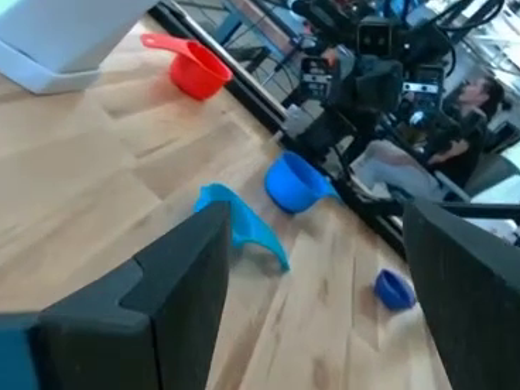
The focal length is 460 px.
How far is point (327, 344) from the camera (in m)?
0.420
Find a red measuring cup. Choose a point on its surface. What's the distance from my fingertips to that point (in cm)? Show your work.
Where the fingertips would meet: pixel (323, 222), depth ≈ 11.0 cm
Red measuring cup: pixel (198, 72), depth ≈ 61.6 cm
Ahead = object depth - fingertip depth = 61.6 - 11.0 = 50.6 cm
Right of the fingertips ≈ -12.1 cm
Down from the fingertips ≈ -11.3 cm
Total distance = sqrt(ahead^2 + right^2 + down^2) = sqrt(50.6^2 + (-12.1)^2 + (-11.3)^2) = 53.2 cm
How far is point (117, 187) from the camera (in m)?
0.373
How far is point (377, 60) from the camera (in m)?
0.593
